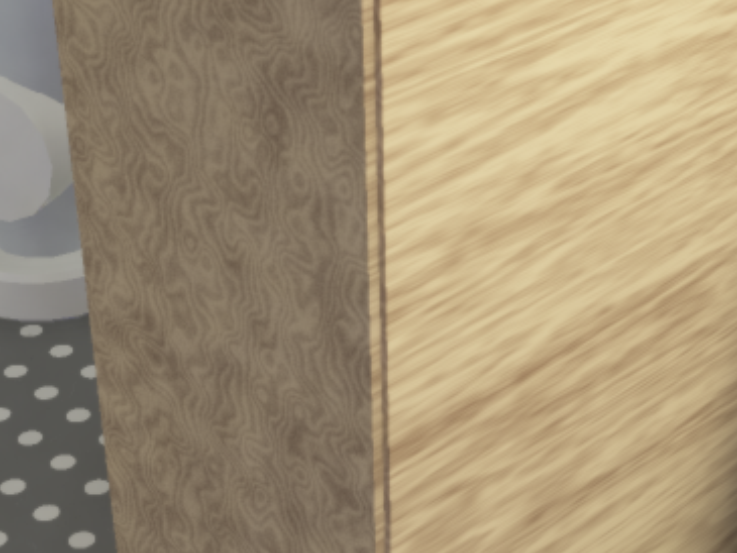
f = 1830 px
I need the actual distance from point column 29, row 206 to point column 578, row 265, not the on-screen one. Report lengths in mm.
497 millimetres
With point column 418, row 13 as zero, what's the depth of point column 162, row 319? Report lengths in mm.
152 millimetres
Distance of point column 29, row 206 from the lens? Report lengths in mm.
1141 millimetres
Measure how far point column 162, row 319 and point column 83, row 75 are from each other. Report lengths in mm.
106 millimetres
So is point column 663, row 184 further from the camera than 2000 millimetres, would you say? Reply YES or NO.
NO
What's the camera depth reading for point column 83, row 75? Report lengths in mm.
745 millimetres
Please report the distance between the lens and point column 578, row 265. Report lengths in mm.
741 millimetres
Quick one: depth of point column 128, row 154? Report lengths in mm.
743 millimetres
